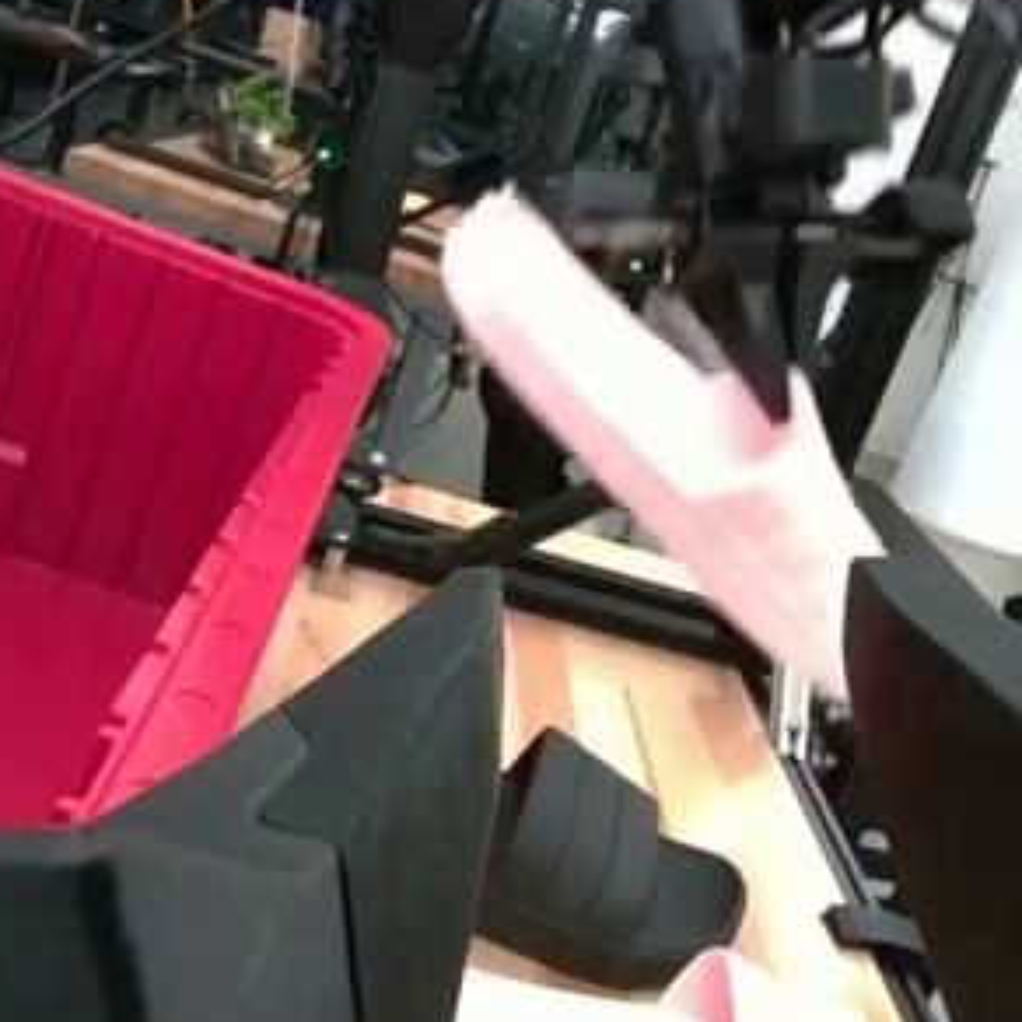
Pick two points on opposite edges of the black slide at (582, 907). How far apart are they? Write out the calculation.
Real size ≈ 9.0 cm
Opposite edges: (542, 964), (656, 805)
Size in pixels = √((656 - 542)² + (964 - 805)²) = 196 px
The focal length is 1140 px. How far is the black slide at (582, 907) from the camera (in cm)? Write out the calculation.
Distance = focal length · real size / size in pixels = 1140 · 9.0 / 196 = 52.3 cm
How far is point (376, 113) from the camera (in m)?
0.745
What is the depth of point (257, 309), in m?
0.603
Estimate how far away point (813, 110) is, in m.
0.430
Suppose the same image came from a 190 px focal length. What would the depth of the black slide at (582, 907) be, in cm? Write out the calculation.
Distance = focal length · real size / size in pixels = 190 · 9.0 / 196 = 8.7 cm
